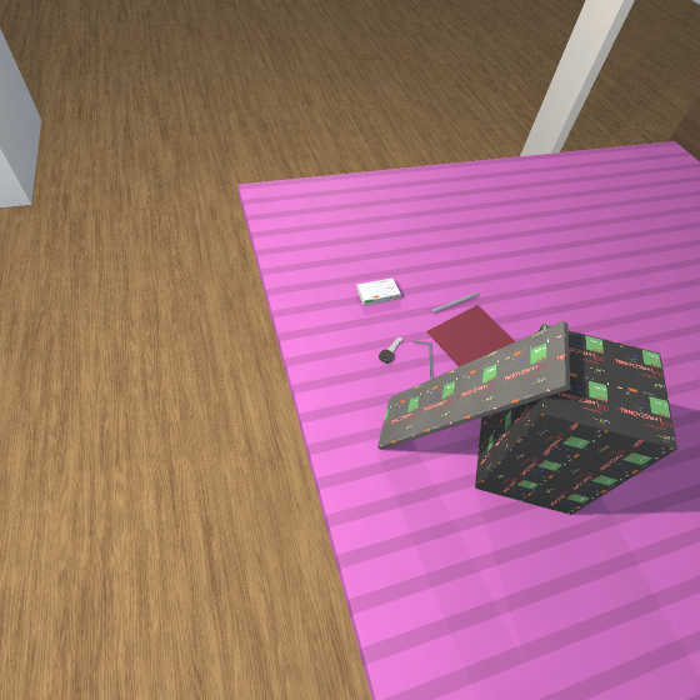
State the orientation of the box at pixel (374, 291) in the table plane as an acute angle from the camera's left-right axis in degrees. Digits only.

18

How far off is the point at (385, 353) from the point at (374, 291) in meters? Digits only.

0.099

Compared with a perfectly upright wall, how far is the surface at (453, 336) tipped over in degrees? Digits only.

90

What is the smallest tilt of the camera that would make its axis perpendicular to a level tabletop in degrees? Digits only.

36

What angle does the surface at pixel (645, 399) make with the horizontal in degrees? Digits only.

0

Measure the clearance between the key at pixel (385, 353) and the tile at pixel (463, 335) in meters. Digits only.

0.038

